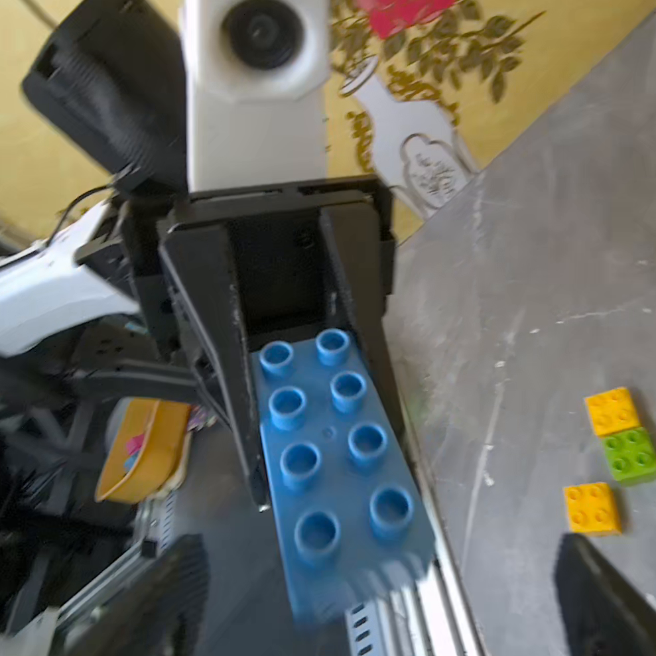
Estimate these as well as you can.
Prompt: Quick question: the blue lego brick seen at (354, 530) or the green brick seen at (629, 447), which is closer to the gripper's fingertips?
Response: the blue lego brick

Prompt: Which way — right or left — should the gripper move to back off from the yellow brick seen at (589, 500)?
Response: left

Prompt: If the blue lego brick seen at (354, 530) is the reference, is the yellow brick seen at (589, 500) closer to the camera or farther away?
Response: farther

